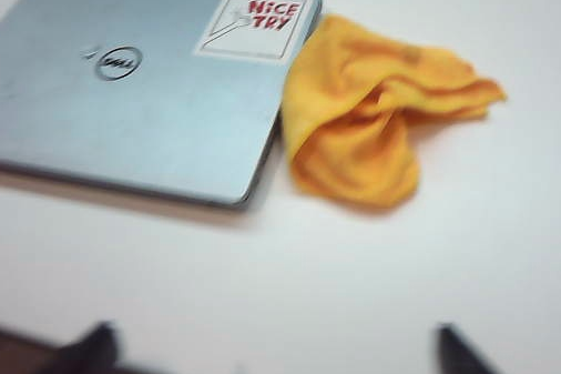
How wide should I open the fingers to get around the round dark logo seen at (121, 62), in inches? Something like 1.6in.
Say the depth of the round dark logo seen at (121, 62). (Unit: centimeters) I'd say 45.6cm.
